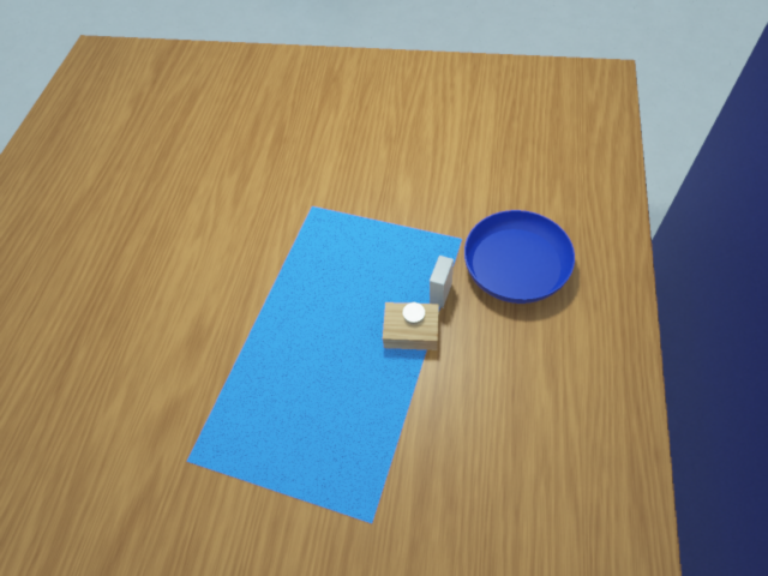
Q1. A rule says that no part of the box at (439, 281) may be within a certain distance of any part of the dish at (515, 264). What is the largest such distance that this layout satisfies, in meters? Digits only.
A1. 0.021

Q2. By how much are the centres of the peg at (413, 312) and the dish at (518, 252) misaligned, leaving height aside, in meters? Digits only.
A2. 0.173

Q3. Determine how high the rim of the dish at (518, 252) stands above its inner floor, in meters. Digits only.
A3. 0.028

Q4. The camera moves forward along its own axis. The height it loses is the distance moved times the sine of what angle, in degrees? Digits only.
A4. 58

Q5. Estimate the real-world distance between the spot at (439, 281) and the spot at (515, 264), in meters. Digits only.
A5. 0.137

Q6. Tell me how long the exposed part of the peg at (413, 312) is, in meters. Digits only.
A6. 0.010

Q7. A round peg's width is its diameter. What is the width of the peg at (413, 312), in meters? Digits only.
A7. 0.027

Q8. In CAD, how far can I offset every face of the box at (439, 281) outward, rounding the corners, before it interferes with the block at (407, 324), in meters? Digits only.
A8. 0.011

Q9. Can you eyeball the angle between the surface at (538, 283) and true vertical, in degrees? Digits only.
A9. 90

